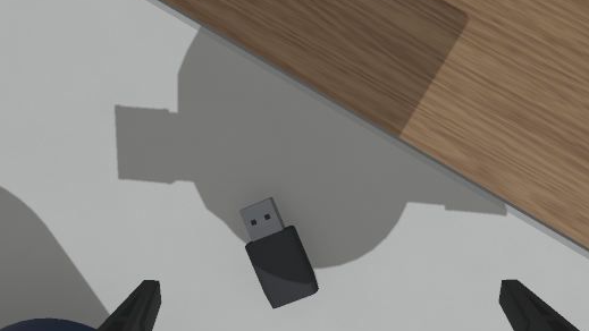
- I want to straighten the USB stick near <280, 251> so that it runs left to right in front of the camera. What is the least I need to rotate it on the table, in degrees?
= 67
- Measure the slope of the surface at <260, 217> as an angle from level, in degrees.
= 0
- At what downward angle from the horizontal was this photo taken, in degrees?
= 78
